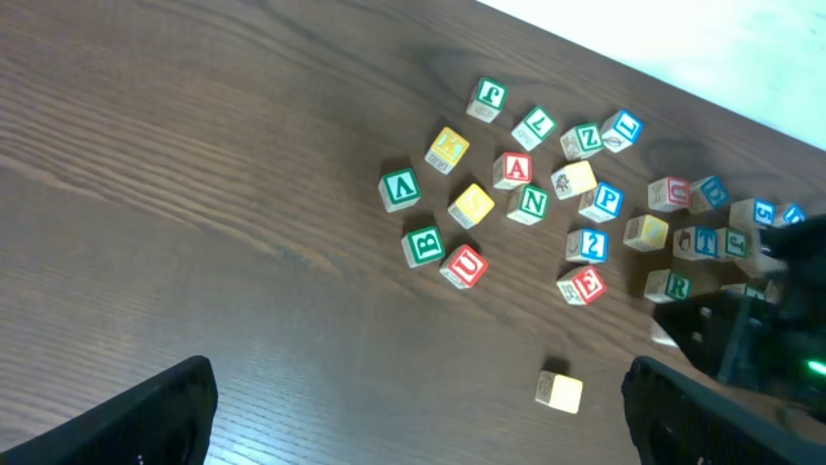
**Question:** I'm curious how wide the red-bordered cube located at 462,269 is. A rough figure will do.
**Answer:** Approximately 4 cm.

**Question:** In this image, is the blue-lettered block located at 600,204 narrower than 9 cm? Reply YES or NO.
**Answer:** YES.

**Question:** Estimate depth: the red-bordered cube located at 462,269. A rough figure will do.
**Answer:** Approximately 39 cm.

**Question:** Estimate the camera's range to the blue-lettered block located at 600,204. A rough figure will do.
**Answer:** Approximately 44 cm.

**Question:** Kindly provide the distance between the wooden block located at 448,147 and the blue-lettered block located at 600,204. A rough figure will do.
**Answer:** Approximately 17 cm.

